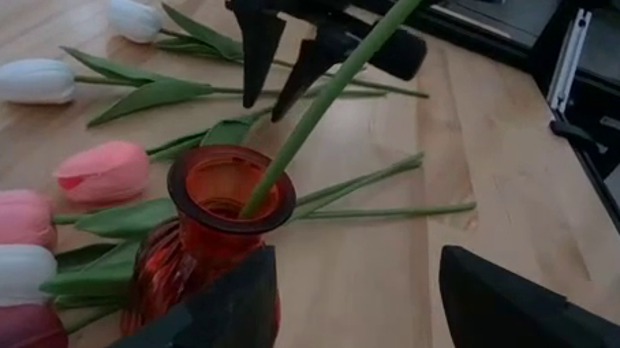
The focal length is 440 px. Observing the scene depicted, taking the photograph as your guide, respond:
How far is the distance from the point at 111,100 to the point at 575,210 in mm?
409

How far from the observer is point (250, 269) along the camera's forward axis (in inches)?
3.53

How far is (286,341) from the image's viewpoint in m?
0.219

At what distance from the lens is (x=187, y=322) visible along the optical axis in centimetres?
6.6

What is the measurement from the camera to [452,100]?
51.2 centimetres

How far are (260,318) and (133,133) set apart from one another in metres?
0.255

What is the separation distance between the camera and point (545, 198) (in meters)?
0.403

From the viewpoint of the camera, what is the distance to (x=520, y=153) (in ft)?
1.504

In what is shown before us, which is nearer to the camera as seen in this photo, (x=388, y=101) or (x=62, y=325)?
(x=62, y=325)

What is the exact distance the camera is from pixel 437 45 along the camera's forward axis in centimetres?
64.2

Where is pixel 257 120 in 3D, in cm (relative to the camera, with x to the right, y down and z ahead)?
(-4.2, -4.2, 35.9)

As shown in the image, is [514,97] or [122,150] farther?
[514,97]

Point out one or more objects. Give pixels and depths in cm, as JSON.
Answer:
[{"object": "red vase", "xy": [215, 221], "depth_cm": 12.3}]

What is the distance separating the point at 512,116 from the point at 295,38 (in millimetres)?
274

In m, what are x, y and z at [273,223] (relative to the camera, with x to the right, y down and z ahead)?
(-0.011, 0.014, 0.130)

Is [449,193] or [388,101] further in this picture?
[388,101]

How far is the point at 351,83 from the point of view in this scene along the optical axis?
0.466 m

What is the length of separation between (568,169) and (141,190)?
16.82 inches
